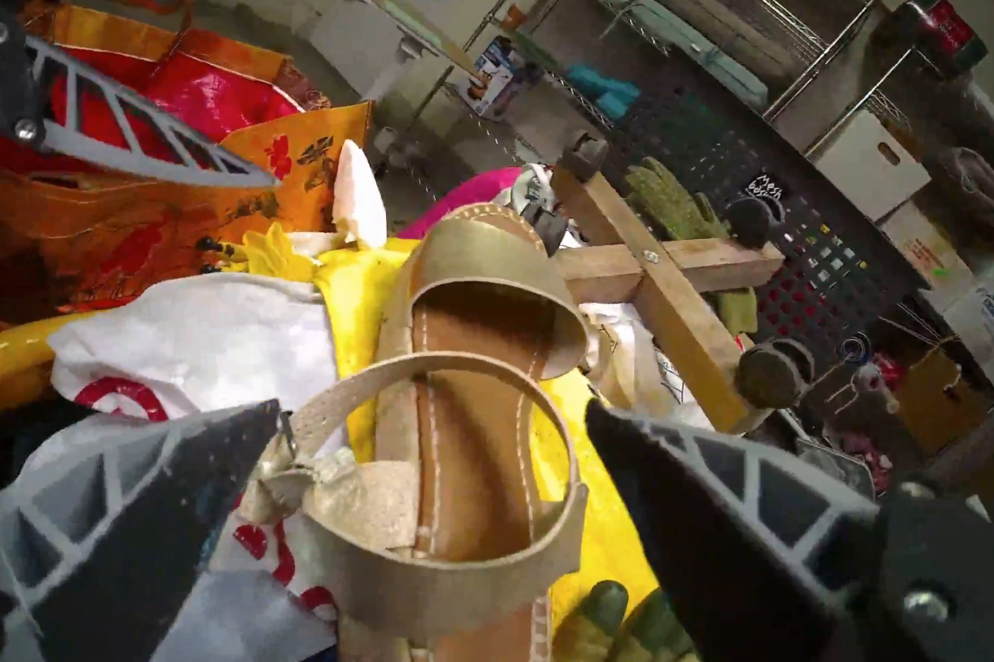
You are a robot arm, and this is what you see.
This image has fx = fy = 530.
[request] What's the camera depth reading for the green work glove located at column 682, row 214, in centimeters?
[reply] 57.9
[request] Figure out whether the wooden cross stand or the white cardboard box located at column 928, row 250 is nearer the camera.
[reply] wooden cross stand
